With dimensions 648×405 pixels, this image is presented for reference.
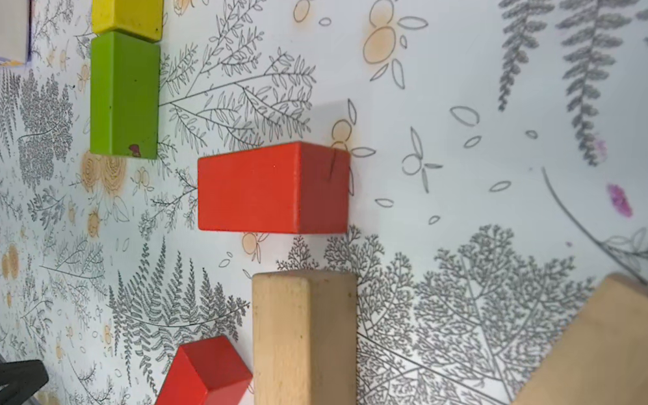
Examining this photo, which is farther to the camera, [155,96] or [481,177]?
[155,96]

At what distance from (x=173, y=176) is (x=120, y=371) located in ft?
0.484

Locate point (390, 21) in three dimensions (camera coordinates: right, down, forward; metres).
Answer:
(0.021, -0.056, 0.167)

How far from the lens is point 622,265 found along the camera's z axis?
12.2 cm

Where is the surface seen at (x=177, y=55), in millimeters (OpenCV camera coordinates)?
(-82, -75, 248)

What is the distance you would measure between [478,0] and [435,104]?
0.028m

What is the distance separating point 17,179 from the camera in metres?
0.437

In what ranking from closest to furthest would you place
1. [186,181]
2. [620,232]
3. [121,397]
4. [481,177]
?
[620,232], [481,177], [186,181], [121,397]

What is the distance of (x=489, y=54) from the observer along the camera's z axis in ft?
0.480

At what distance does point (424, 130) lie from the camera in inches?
6.18

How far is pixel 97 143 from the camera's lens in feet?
0.813

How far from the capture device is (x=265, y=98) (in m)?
0.204

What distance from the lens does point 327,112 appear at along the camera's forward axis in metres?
0.182

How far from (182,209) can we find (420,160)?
142mm

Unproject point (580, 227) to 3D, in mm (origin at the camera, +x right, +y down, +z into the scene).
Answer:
(67, 8, 128)

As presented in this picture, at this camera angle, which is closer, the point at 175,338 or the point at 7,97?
the point at 175,338

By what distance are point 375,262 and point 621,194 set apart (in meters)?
0.072

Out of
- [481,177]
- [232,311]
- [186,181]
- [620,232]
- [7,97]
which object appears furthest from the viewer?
[7,97]

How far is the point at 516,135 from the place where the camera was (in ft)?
0.458

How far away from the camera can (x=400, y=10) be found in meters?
0.165

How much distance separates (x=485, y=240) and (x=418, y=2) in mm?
76

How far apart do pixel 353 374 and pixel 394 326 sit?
0.080 feet

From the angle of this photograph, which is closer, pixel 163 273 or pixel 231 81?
pixel 231 81
